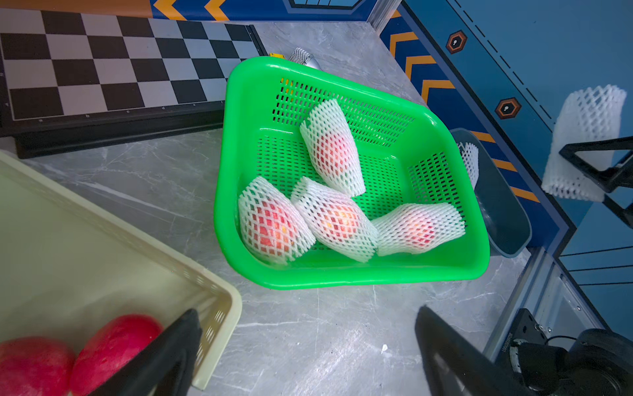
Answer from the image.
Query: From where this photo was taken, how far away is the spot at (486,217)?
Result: About 0.502 m from the camera.
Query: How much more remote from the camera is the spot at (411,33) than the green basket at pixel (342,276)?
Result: The spot at (411,33) is 0.408 m farther back.
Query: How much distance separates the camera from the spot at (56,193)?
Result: About 0.173 m from the camera.
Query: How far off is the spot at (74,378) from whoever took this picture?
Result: 0.158 m.
